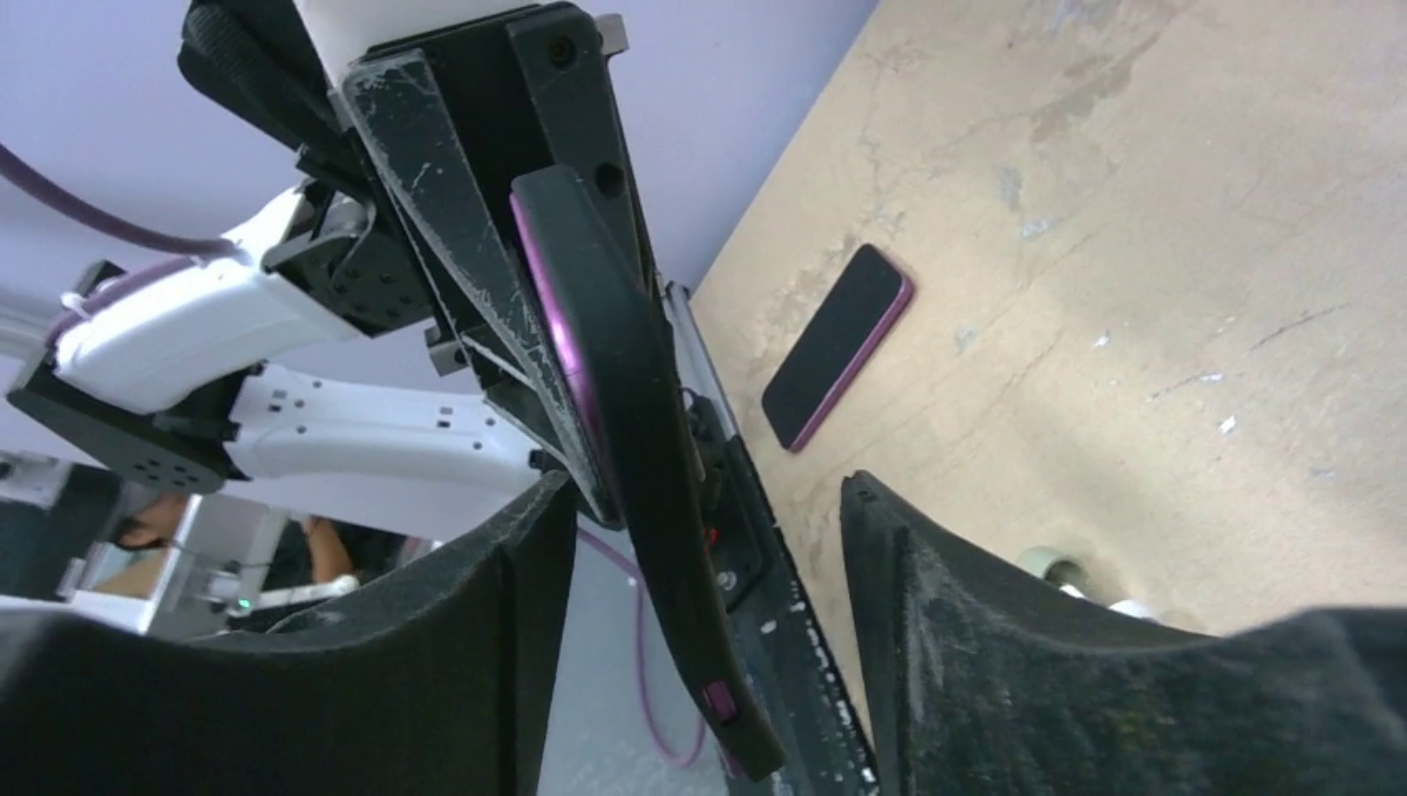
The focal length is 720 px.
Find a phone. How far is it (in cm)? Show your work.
Pixel: (866, 299)
Opposite edges: (773, 429), (892, 263)
Span in the image = sqrt((892 - 773)^2 + (429 - 263)^2) = 204 px
Physical span ≈ 14.4 cm
Distance = focal length * physical span / span in the image = 720 * 14.4 / 204 = 50.8 cm
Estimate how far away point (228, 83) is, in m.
0.24
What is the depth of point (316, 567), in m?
1.17
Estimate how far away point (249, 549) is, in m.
1.14
